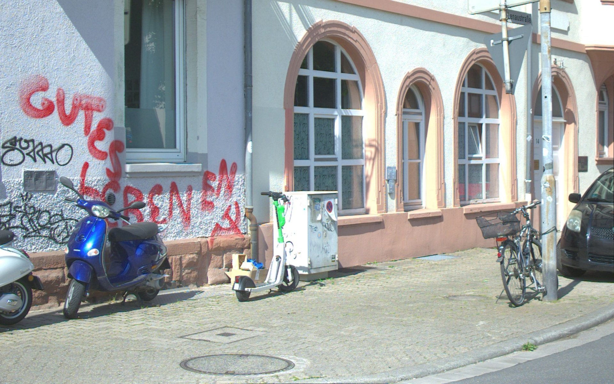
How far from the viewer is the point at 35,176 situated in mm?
10905

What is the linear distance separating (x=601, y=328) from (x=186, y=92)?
5.53 m

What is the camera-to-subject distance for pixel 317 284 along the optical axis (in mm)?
13616

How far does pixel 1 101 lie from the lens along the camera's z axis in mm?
10524

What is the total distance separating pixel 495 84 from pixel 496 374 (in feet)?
40.3

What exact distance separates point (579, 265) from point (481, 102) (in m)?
6.74

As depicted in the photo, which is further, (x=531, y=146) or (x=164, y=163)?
(x=531, y=146)

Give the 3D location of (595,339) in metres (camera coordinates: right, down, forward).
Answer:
(2.69, 1.40, 10.15)

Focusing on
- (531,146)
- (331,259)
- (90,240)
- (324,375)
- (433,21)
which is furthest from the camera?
(531,146)

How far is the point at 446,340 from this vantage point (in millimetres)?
9641

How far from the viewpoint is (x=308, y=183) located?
49.6 feet

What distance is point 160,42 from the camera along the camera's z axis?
13.3m

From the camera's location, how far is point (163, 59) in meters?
13.4

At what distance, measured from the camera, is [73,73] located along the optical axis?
11278mm

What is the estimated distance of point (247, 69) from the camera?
1358cm

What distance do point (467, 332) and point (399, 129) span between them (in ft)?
22.8

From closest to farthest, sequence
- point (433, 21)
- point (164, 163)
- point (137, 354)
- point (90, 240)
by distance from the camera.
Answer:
point (137, 354), point (90, 240), point (164, 163), point (433, 21)

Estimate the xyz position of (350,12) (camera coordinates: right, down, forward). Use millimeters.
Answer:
(647, -2455, 15468)

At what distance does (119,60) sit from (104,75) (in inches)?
10.4

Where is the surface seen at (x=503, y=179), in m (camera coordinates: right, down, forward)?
(3.70, -0.17, 20.42)

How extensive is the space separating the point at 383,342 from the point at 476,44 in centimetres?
1011

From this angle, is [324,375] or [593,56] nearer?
[324,375]

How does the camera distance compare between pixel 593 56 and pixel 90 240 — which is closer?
pixel 90 240
